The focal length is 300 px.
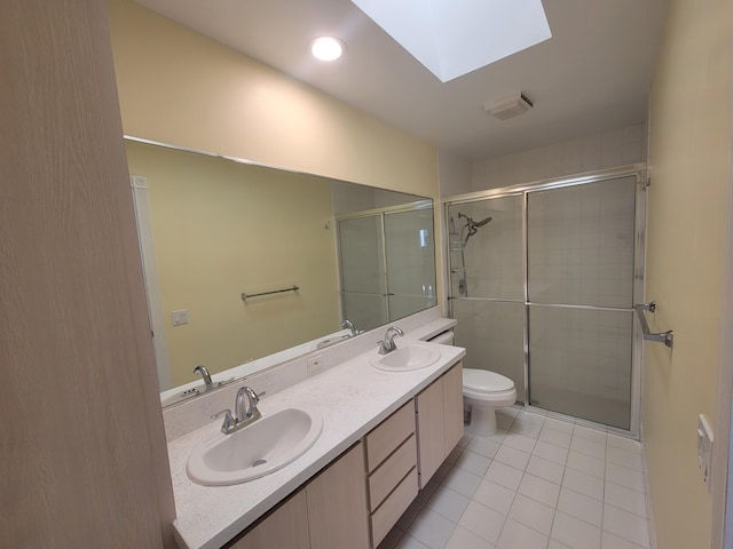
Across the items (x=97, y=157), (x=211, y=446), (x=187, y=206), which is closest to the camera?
(x=97, y=157)

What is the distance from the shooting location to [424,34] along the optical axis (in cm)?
158

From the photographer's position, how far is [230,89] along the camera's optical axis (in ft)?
4.44

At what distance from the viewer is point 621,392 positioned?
2.47 m

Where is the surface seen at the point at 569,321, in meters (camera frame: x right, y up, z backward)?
(1.85, -0.43, -2.73)

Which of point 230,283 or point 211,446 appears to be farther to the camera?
point 230,283

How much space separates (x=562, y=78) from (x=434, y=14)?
837mm

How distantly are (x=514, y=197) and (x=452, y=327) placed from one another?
1.34 meters

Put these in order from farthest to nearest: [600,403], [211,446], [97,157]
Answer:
[600,403], [211,446], [97,157]

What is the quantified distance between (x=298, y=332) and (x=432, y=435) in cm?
95

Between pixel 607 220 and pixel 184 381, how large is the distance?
10.5 feet

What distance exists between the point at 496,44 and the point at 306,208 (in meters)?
1.31

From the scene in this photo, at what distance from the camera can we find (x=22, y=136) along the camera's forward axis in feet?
1.77

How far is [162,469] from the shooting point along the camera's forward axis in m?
0.74

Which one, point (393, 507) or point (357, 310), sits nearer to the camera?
point (393, 507)

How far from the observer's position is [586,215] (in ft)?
8.69

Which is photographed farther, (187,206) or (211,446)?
(187,206)

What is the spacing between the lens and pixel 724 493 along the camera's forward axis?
517 millimetres

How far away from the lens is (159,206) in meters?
1.20

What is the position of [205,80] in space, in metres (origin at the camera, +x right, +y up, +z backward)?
(-0.69, 0.83, -1.28)

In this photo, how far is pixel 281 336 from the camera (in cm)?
164

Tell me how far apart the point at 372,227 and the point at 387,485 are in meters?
1.61

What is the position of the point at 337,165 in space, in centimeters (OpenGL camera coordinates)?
(-18, 68, -187)
